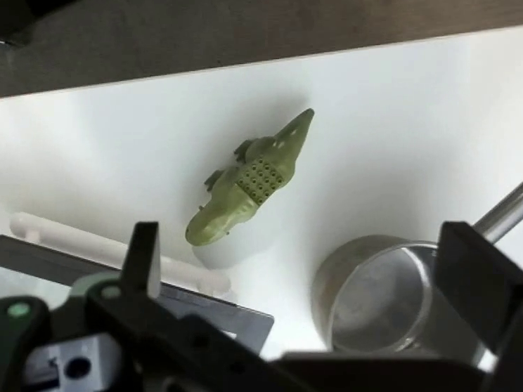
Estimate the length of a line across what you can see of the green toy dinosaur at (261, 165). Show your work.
Real span ≈ 16.4 cm
Endpoints: (187, 240), (314, 113)
Apparent span = √((314 − 187)² + (240 − 113)²) = 180 px
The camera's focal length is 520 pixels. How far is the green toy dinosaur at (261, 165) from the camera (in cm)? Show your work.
Distance from the camera = focal length × real span / apparent span = 520 × 16.4 / 180 = 47.4 cm
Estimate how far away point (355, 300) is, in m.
0.523
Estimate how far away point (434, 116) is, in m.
0.516
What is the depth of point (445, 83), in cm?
51.3
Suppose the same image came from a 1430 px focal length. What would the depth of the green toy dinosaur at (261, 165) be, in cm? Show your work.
Distance from the camera = focal length × real span / apparent span = 1430 × 16.4 / 180 = 130.3 cm
